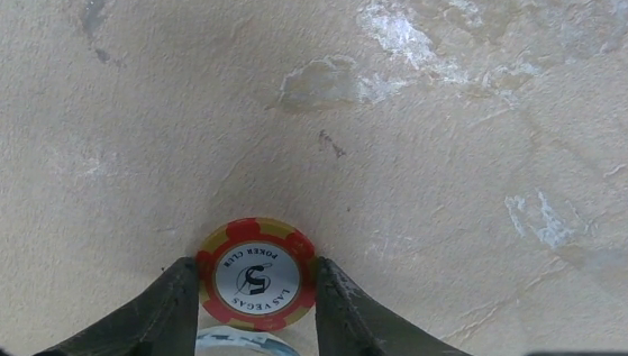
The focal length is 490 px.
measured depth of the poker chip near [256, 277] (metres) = 0.147
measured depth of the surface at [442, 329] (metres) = 0.164
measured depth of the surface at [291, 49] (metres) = 0.127
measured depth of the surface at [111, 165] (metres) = 0.134
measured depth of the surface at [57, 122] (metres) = 0.129
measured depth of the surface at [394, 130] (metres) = 0.138
